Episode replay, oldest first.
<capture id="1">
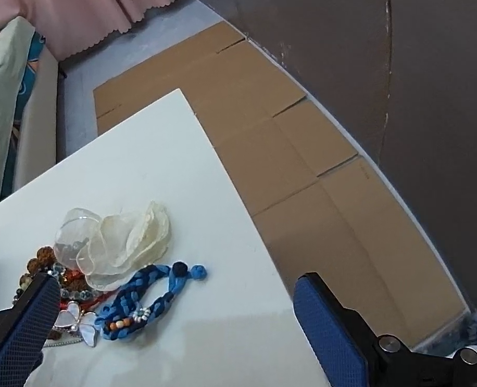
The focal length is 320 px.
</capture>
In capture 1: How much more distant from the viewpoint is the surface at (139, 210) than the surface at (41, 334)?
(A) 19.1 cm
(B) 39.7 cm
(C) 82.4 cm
(A) 19.1 cm
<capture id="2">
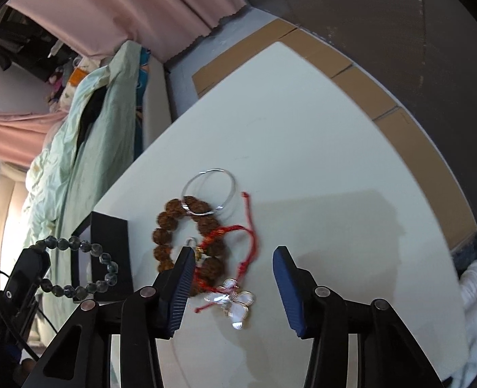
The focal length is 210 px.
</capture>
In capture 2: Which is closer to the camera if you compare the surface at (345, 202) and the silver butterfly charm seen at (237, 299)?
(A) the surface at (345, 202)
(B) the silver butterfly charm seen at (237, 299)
(A) the surface at (345, 202)
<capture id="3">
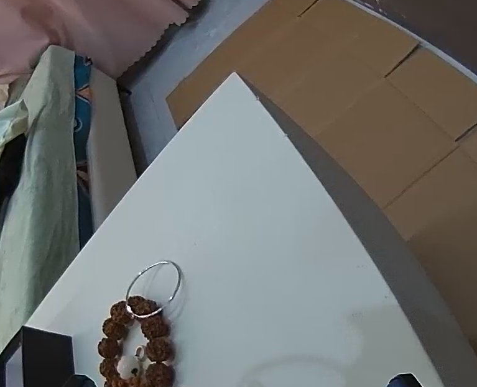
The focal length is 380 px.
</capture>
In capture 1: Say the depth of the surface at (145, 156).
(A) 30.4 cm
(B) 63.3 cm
(A) 30.4 cm
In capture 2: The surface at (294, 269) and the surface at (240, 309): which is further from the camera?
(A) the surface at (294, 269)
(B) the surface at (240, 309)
(B) the surface at (240, 309)
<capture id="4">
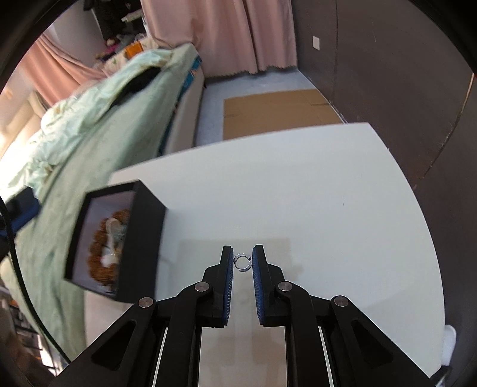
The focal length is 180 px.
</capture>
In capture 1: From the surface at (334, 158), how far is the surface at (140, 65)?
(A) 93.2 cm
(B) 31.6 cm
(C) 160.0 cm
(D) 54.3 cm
(A) 93.2 cm
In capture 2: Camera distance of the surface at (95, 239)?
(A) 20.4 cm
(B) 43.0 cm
(A) 20.4 cm
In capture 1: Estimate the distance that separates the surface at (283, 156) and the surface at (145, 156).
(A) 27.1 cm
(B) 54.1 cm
(B) 54.1 cm
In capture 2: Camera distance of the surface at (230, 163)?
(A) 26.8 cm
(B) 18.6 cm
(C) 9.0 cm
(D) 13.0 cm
(B) 18.6 cm
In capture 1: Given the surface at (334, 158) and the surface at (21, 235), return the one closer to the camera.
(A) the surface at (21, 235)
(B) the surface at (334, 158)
(A) the surface at (21, 235)
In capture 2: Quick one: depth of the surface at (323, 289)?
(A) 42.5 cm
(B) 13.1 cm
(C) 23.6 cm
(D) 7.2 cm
(D) 7.2 cm
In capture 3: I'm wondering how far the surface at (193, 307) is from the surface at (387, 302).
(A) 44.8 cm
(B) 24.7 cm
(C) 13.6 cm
(C) 13.6 cm
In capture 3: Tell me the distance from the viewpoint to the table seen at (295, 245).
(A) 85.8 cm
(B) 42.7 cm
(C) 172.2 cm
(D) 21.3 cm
(D) 21.3 cm
